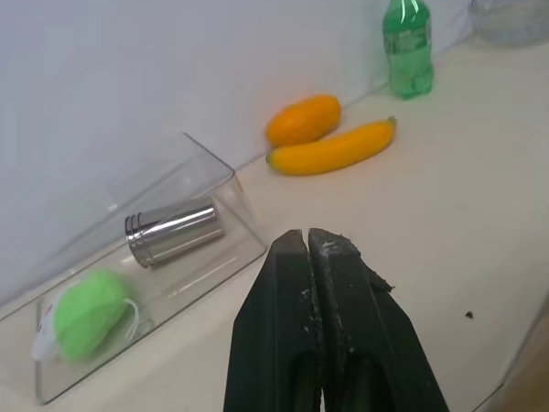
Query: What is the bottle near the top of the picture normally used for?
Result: It is normally used for holding a drink.
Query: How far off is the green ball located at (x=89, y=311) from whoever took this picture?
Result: About 30.9 centimetres from the camera.
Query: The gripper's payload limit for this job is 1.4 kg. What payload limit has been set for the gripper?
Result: The gripper's payload limit is set at 1.4 kg.
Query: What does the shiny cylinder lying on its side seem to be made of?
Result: It seems to be made of metal.
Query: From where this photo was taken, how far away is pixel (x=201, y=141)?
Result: Approximately 47.1 centimetres.
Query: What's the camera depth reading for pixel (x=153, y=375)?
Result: The camera is 28.6 centimetres from pixel (x=153, y=375).
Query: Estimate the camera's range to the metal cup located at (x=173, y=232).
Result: 37.1 centimetres or so.
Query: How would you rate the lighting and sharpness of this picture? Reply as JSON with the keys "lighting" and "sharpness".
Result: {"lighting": "bright and fairly even", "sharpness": "slightly soft"}
